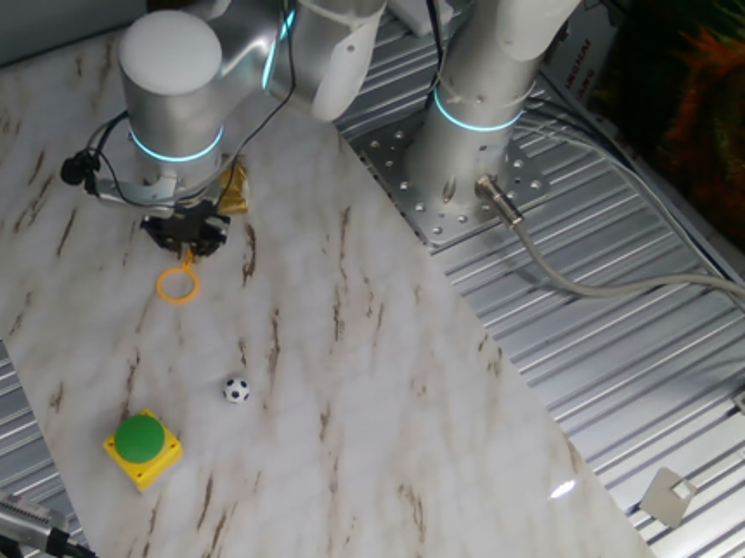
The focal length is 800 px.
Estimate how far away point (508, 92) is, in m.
1.030
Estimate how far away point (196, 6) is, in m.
0.731
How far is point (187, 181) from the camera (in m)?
0.894
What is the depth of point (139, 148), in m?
0.877
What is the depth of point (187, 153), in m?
0.842
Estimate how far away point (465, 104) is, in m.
1.059
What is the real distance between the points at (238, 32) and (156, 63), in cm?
10.4
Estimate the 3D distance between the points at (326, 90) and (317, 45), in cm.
4.5
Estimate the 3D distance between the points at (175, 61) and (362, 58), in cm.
19.9
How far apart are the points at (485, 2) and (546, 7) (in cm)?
6.8
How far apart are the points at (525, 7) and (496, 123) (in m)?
0.210
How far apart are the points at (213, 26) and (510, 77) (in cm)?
44.8
